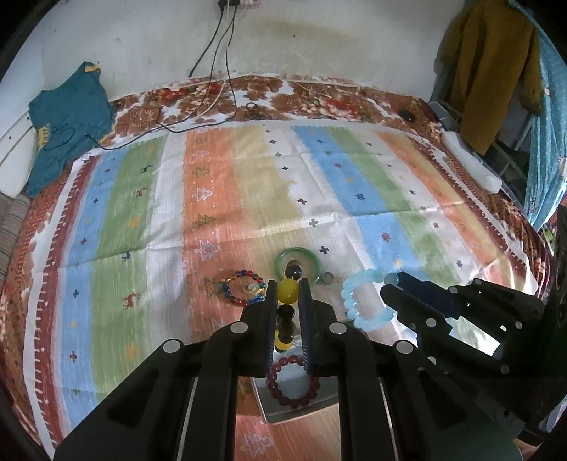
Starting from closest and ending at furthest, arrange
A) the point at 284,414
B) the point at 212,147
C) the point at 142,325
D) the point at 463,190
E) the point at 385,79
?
the point at 284,414 → the point at 142,325 → the point at 212,147 → the point at 463,190 → the point at 385,79

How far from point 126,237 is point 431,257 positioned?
60.7cm

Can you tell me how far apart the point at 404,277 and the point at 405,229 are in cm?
33.8

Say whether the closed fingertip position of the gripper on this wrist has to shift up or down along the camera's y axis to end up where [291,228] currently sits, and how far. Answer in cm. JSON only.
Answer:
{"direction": "up", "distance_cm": 4.4}

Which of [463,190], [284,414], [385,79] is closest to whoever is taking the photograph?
[284,414]

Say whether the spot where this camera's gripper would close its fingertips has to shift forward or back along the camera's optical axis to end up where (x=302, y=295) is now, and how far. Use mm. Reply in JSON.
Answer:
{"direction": "back", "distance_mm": 28}

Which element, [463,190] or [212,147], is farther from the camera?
[463,190]

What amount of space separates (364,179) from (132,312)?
22.01 inches

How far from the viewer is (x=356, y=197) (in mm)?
462

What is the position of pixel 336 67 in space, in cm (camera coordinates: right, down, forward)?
(23.2, -78.2, 78.6)

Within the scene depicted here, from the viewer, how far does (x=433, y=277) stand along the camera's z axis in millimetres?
365

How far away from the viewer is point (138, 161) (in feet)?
1.447

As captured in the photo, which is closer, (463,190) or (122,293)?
(122,293)

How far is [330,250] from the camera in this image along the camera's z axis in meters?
0.369

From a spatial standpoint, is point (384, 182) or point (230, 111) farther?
point (230, 111)

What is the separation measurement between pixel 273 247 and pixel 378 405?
1.059 ft

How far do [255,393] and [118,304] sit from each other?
9.43 inches

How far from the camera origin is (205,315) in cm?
26.9

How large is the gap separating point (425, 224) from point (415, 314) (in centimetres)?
43.0

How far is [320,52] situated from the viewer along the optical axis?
0.714 metres

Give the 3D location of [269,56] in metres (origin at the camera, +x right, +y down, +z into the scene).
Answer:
(-0.076, -0.753, 0.697)

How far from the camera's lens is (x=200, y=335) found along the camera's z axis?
0.813ft

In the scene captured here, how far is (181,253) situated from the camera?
0.319 meters

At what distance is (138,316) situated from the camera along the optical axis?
0.802ft

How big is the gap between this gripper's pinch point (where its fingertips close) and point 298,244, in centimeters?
23.9

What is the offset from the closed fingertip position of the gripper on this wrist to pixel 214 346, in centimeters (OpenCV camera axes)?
(-2.5, 0.5, -6.4)

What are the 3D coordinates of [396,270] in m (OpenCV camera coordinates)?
(0.201, 0.067, 0.365)
